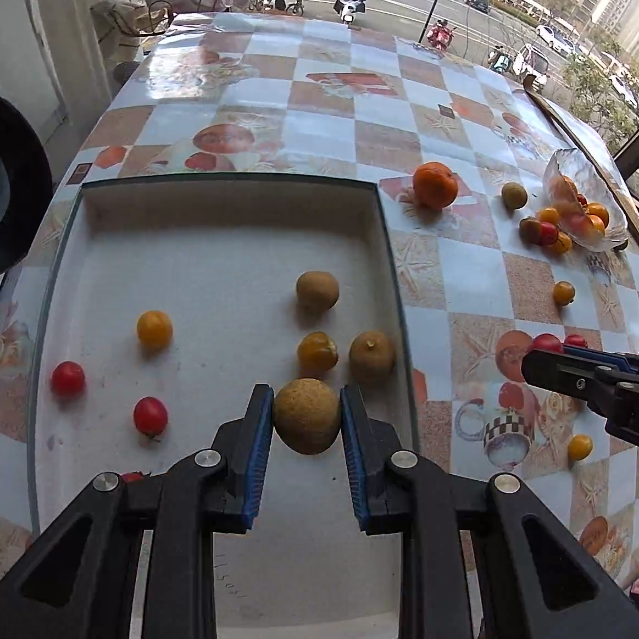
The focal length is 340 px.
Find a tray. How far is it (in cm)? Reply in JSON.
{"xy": [106, 240], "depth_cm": 21.0}
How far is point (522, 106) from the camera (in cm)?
37.8
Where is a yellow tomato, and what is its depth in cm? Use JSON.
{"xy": [316, 354], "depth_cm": 18.2}
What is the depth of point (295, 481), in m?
0.171
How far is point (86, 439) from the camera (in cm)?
16.0
